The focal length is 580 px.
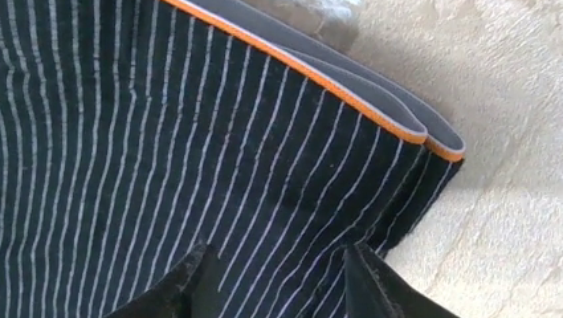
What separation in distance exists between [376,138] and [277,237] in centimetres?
5.1

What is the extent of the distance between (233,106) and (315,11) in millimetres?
33

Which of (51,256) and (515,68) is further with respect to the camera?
(51,256)

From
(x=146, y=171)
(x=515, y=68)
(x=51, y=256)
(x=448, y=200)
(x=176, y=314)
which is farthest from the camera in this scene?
(x=51, y=256)

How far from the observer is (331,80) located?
0.145 metres

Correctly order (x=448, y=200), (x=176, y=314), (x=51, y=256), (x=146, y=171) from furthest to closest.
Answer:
1. (x=51, y=256)
2. (x=146, y=171)
3. (x=448, y=200)
4. (x=176, y=314)

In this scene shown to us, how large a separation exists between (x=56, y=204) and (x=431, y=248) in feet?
0.425

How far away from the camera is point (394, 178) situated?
6.03 inches

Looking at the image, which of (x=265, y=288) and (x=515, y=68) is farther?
(x=265, y=288)

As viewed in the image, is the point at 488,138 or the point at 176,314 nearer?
the point at 176,314

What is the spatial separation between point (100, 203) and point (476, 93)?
0.414 feet

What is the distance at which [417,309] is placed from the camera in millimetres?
96

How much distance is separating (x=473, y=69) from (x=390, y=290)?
0.217 ft

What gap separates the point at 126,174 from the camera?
0.187 meters

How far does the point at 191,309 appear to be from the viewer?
105 mm

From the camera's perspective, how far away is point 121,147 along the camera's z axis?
182 millimetres

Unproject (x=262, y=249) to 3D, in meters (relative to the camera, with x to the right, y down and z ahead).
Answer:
(-0.006, 0.029, 0.184)

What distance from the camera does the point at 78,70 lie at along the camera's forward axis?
16.7 cm

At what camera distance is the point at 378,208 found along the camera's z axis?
162mm

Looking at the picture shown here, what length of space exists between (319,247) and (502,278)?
0.055 m

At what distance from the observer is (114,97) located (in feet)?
0.560

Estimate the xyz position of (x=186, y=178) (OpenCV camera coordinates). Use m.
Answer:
(-0.030, 0.006, 0.180)

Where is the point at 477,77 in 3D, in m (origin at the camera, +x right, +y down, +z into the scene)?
(0.049, -0.020, 0.144)
